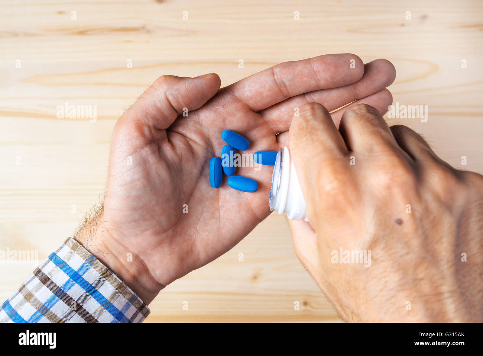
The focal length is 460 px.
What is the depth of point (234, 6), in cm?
37.8
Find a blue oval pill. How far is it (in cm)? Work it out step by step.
Location: (228, 159)
Opposite edges: (227, 144), (229, 175)
Size in pixels = sqrt((229 - 227)^2 + (175 - 144)^2) = 31 px
Physical size: about 2.1 cm
Depth = focal length * physical size / size in pixels = 460 * 2.1 / 31 = 31.2 cm
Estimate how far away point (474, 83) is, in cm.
36.7
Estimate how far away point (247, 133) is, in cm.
32.5
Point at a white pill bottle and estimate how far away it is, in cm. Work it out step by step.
Location: (287, 188)
Opposite edges: (280, 149), (292, 219)
Size in pixels = sqrt((292 - 280)^2 + (219 - 149)^2) = 71 px
Physical size: about 3.8 cm
Depth = focal length * physical size / size in pixels = 460 * 3.8 / 71 = 24.6 cm
